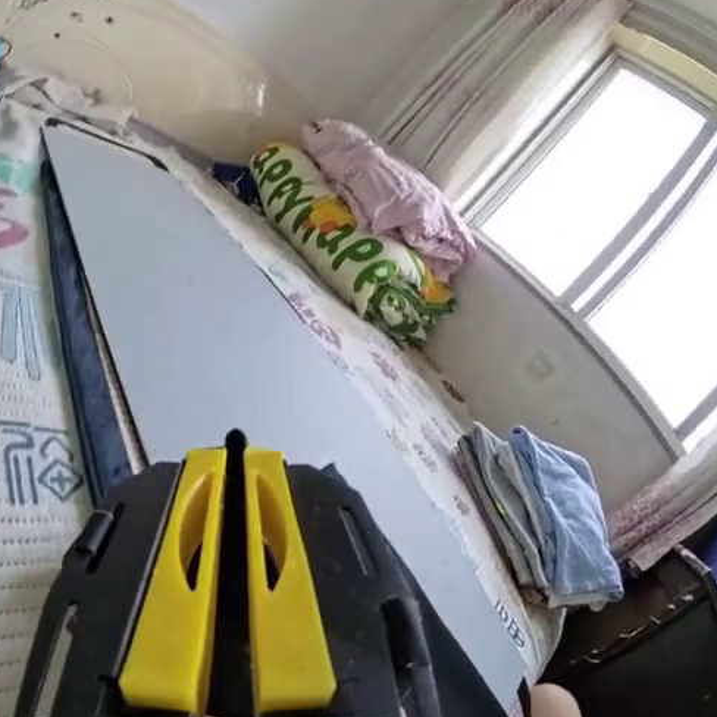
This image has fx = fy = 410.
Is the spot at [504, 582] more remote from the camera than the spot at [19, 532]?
yes
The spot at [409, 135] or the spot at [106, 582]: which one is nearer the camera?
Should be the spot at [106, 582].
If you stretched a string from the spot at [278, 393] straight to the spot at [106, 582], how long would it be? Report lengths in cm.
42.7 centimetres
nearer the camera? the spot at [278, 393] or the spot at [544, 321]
The spot at [278, 393], by the look of it.
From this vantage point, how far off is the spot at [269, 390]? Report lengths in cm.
That's 47.5 centimetres.
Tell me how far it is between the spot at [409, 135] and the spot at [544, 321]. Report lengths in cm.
Roughly 110.2 centimetres in a straight line.
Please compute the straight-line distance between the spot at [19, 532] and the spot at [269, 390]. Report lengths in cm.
About 33.3 centimetres apart.
